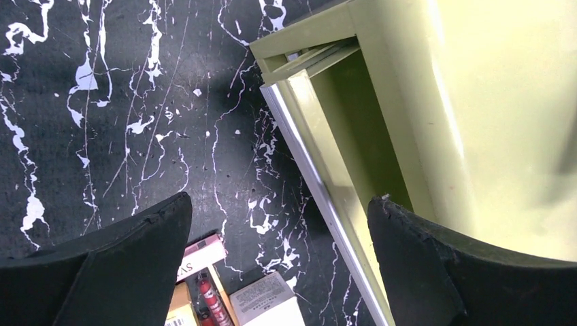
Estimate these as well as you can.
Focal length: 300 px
Q: Locate a pink case and estimate the distance from the camera (centimeters). It may not be in the frame, in which case answer skip.
A: (201, 252), 26.9 cm
